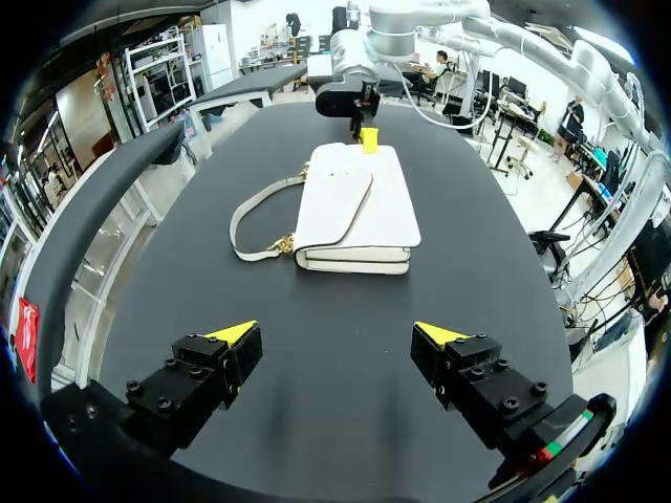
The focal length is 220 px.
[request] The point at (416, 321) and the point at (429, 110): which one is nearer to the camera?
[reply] point at (416, 321)
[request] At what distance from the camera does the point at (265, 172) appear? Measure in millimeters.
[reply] 410
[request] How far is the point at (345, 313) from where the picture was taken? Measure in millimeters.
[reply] 236
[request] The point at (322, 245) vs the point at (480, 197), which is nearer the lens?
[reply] point at (322, 245)
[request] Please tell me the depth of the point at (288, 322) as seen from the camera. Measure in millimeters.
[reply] 230
